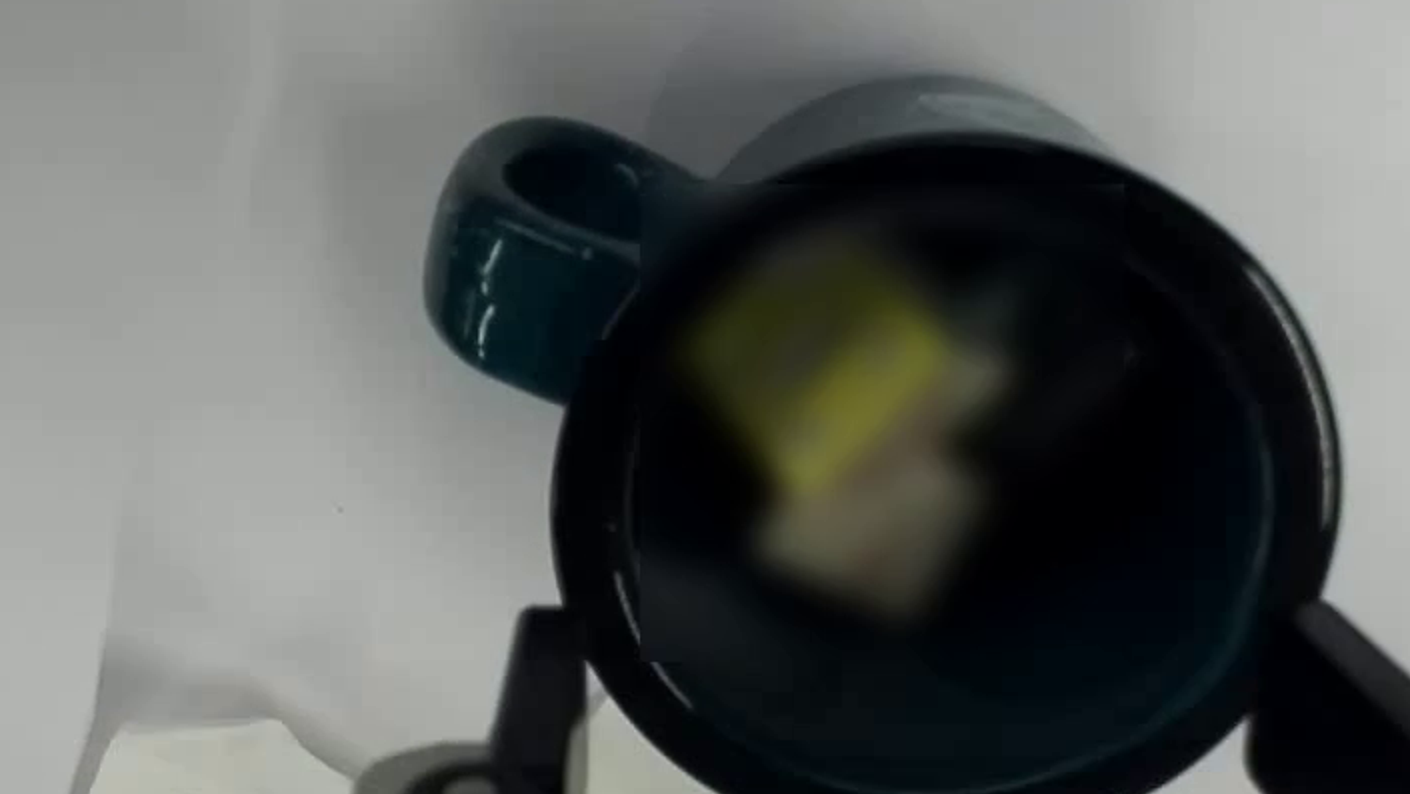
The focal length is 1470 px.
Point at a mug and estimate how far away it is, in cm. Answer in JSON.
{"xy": [957, 735], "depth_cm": 22.1}
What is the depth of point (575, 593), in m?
0.207
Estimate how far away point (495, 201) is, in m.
0.202
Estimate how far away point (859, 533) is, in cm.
24.6
